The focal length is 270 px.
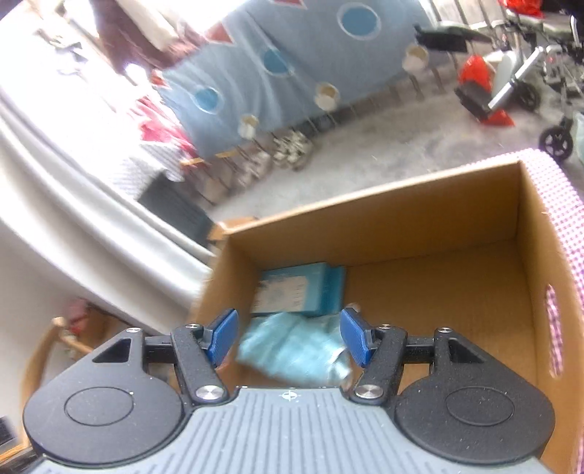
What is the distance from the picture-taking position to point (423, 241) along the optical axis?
0.913 ft

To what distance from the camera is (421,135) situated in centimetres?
112.1

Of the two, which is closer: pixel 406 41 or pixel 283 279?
pixel 283 279

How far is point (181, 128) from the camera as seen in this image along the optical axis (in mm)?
1739

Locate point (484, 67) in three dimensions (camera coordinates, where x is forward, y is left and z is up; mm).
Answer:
(742, -823, 780)

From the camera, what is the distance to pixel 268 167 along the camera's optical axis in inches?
68.82

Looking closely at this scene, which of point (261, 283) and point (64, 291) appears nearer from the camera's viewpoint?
point (261, 283)

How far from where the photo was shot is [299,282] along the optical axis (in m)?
0.362

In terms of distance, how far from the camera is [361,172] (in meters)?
1.212

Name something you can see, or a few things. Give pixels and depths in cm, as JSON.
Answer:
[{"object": "blue carton", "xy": [299, 291], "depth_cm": 35.4}, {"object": "cardboard box", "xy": [431, 226], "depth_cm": 25.8}]

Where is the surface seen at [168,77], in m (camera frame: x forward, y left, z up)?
(1.382, 0.793, 1.125)

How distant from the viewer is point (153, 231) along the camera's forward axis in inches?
43.19

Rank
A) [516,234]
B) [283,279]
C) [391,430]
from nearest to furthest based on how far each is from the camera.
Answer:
1. [391,430]
2. [516,234]
3. [283,279]

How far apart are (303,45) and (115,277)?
1460 mm

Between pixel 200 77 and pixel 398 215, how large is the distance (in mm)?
1670

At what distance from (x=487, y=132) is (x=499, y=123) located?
0.300ft

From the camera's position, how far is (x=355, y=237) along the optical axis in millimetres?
304

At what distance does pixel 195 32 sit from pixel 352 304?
1447mm
